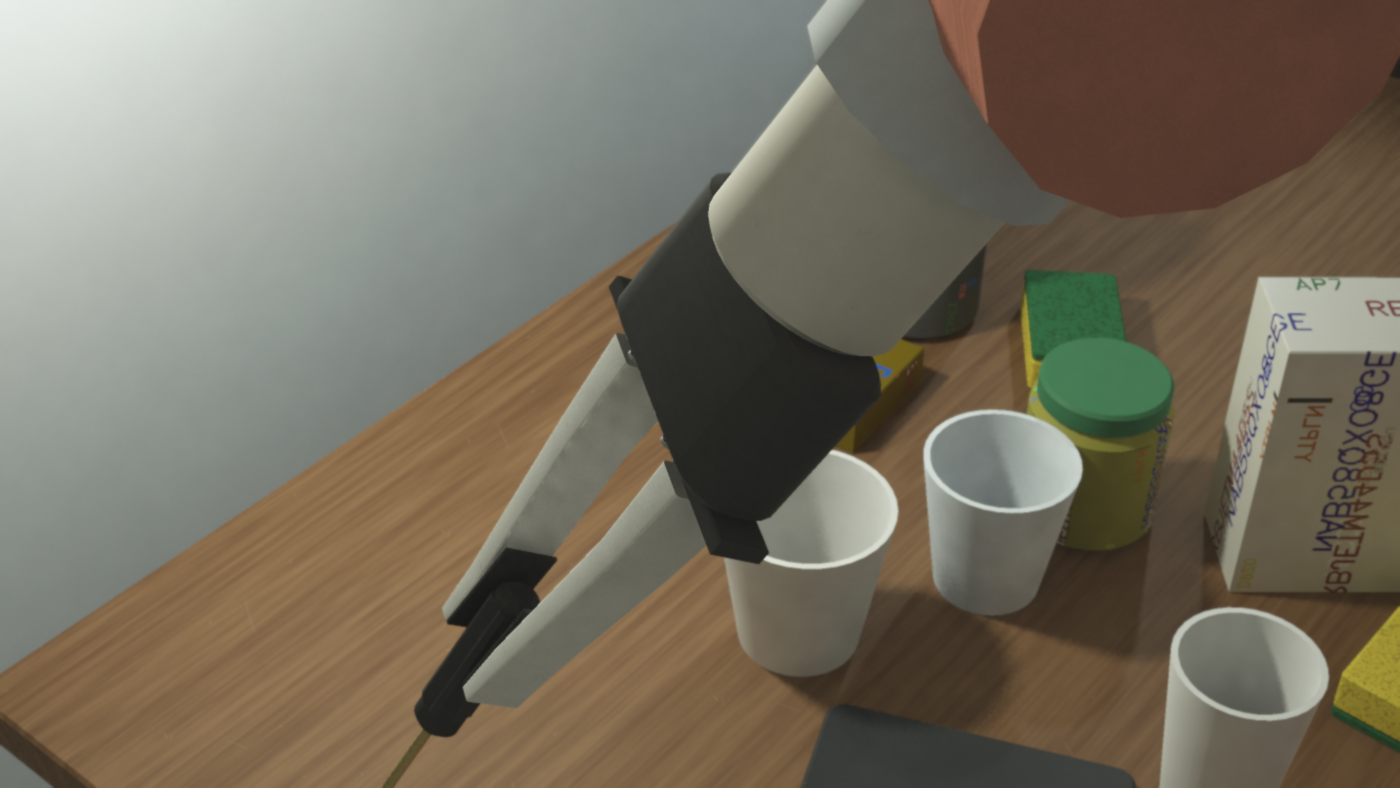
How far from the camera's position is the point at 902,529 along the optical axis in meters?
1.093

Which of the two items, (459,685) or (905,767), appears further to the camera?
(905,767)

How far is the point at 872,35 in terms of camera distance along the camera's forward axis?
48.5 cm

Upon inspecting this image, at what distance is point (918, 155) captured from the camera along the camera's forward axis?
48.4 centimetres

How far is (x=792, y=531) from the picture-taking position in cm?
103.2

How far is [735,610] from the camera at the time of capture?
1005 mm

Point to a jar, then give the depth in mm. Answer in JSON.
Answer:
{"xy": [1108, 435], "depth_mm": 1027}

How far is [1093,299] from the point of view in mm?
1215

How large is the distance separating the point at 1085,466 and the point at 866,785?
0.214 m

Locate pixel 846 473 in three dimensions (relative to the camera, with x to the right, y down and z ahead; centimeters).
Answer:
(7.4, 4.0, 100.7)

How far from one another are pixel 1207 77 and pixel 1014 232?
34.40 inches

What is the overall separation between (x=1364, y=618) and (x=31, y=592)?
76.2 centimetres

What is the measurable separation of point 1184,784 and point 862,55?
522 mm

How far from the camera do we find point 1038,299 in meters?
1.214

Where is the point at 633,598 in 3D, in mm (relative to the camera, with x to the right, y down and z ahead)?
(-20, 61, 593)

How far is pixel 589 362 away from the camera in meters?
1.205

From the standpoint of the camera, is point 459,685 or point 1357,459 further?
point 1357,459

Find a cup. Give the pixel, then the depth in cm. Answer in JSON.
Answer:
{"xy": [998, 474], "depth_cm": 105.9}

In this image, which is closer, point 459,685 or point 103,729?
point 459,685
